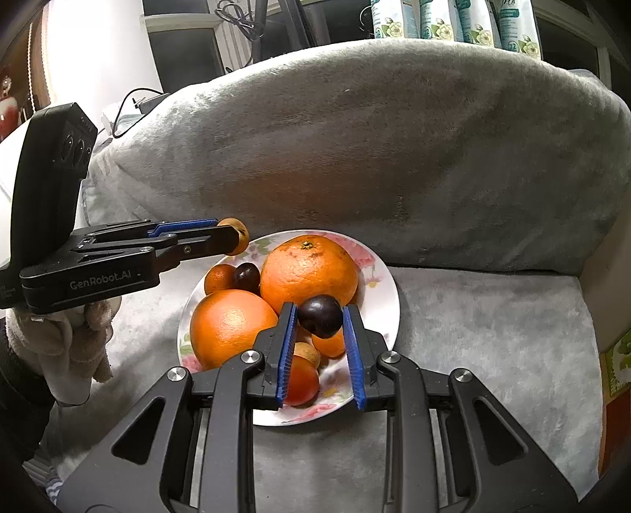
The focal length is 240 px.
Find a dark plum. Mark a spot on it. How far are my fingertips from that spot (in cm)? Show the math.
Where the fingertips would meet: pixel (319, 316), depth ≈ 12.9 cm
Dark plum: pixel (320, 312), depth ≈ 11.7 cm
Ahead = object depth − fingertip depth = 11.7 − 12.9 = -1.2 cm
Right of the fingertips ≈ 0.0 cm
Down from the fingertips ≈ -0.5 cm
Straight-line distance = √(ahead² + right² + down²) = √((-1.2)² + 0.0² + (-0.5)²) = 1.3 cm
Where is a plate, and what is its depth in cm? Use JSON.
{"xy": [378, 296], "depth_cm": 17.1}
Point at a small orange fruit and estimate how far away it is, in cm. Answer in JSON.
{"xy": [226, 321], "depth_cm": 13.0}
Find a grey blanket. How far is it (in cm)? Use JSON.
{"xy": [478, 328], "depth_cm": 15.1}
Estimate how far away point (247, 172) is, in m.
0.194
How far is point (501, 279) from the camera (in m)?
0.174
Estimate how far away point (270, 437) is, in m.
0.126
